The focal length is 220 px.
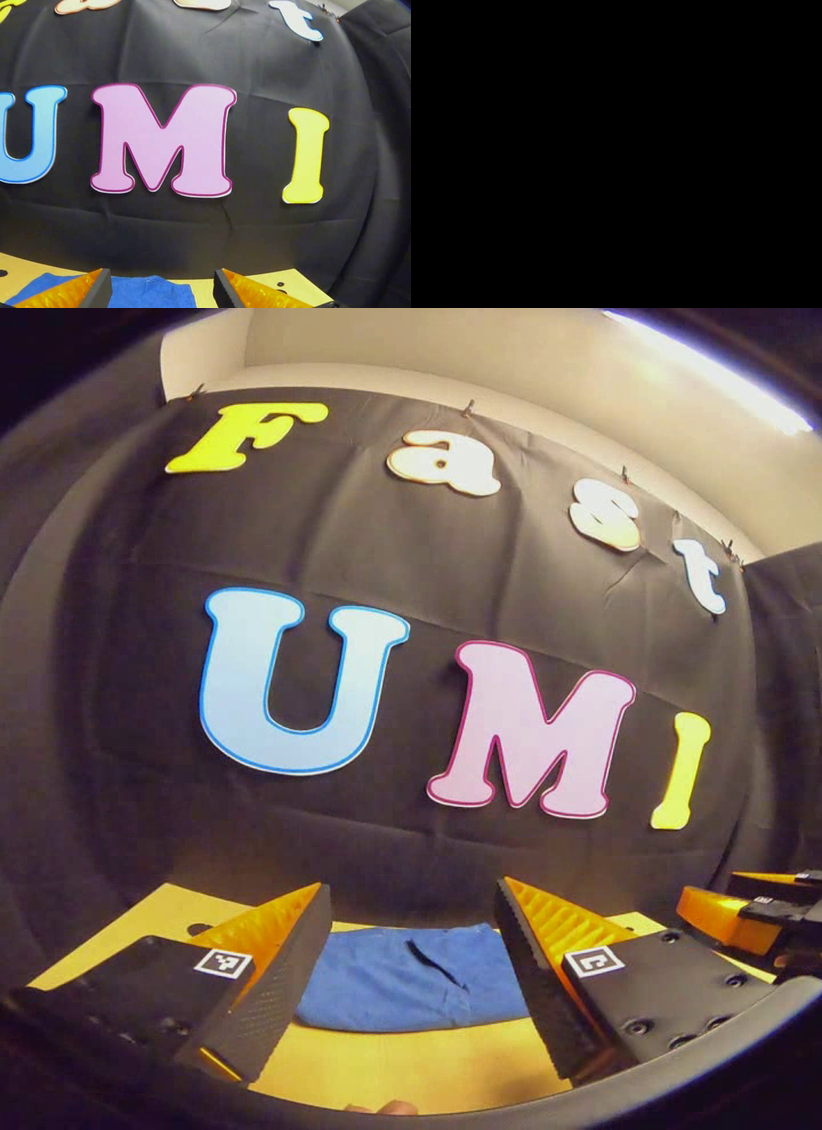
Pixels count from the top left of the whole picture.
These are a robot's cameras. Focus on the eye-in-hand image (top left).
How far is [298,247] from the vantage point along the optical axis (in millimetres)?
642

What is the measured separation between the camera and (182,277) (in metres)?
0.56

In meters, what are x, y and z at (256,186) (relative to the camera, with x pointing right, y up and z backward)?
(0.146, -0.097, -0.588)

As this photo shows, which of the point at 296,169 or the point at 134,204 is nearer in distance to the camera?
the point at 134,204

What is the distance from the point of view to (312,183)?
2.057 ft

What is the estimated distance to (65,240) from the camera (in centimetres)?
48.3

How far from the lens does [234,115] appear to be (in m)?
0.57

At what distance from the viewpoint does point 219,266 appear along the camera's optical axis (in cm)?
58.5

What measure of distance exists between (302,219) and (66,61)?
0.91m

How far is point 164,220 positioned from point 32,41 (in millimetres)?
781

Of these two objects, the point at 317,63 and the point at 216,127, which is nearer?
the point at 216,127

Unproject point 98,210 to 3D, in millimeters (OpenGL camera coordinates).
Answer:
(-279, -167, -502)

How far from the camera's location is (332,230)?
2.179 feet

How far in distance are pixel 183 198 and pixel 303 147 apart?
0.40m

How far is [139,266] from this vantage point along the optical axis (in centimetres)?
53.3

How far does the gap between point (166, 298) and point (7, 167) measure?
0.62 m

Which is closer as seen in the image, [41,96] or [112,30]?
[41,96]
